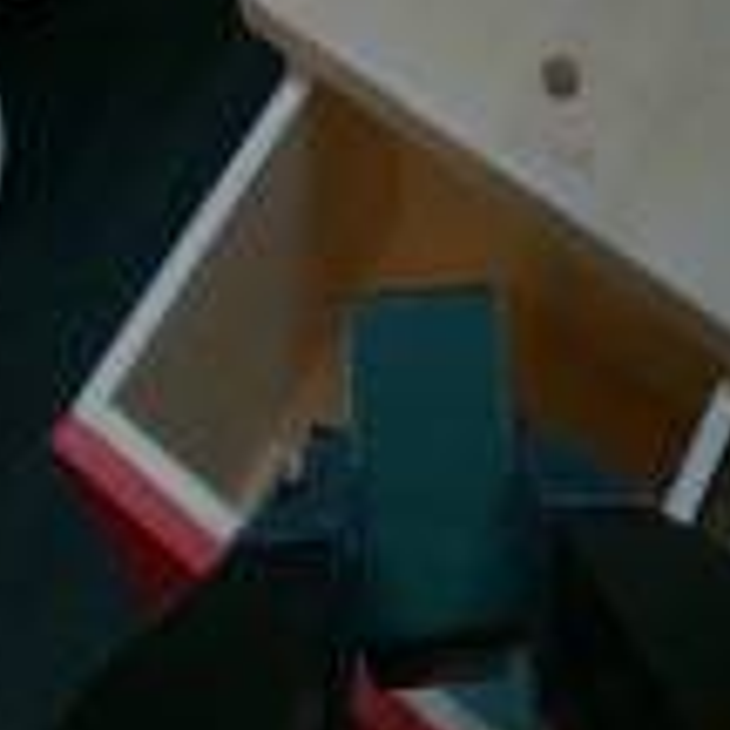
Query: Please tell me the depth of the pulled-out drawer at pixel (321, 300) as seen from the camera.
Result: 0.312 meters
